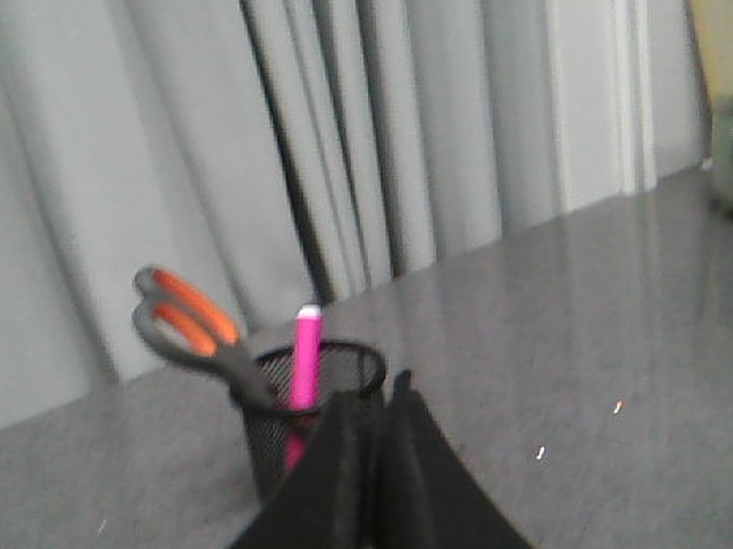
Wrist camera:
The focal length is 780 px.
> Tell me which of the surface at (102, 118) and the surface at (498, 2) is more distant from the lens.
the surface at (498, 2)
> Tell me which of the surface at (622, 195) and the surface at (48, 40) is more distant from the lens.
the surface at (622, 195)
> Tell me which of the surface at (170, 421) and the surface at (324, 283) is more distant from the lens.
the surface at (324, 283)
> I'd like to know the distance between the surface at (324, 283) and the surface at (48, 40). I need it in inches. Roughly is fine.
14 in
